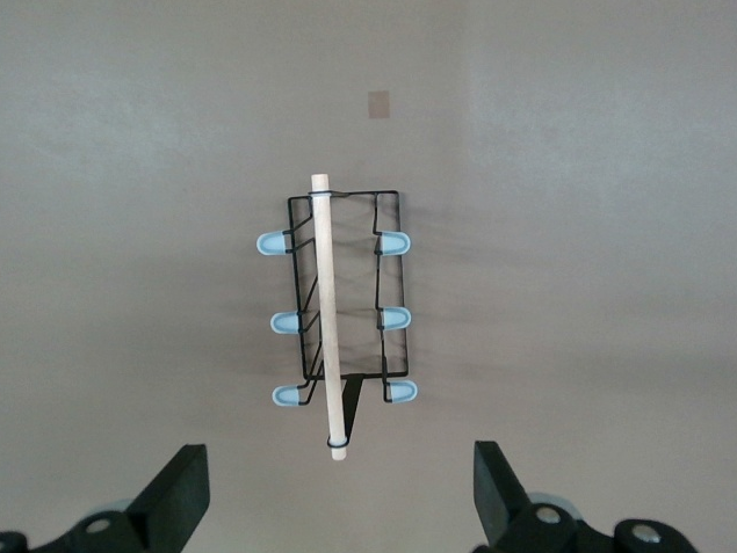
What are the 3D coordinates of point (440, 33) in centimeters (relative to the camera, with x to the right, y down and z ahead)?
(8.0, -26.9, 49.5)

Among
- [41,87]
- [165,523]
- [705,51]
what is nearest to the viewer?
[165,523]

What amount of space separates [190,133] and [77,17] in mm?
178

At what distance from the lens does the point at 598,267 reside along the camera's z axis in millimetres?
529

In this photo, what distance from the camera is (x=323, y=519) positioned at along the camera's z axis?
0.609m

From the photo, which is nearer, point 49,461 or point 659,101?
point 659,101

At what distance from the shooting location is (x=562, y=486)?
1.900ft

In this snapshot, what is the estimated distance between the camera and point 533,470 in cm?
57.8

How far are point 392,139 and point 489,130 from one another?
11.0cm

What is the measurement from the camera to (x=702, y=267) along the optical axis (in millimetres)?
521

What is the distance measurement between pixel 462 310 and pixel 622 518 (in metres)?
0.357

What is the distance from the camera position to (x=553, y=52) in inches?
19.36

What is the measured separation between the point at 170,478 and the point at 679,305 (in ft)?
1.935

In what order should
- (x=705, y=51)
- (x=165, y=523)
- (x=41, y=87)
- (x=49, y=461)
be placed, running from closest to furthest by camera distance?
(x=165, y=523)
(x=705, y=51)
(x=41, y=87)
(x=49, y=461)

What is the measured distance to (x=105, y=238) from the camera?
1.835ft

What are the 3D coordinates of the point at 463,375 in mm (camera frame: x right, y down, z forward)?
(120, 124, 562)

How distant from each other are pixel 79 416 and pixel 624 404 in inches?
28.14

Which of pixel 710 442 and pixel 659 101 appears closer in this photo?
pixel 659 101

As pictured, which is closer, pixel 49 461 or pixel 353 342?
pixel 353 342

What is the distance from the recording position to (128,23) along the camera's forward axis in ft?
1.686

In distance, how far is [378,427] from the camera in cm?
58.1

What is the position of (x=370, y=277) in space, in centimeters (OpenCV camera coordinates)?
(0.3, 0.2, 54.8)

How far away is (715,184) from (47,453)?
915 mm
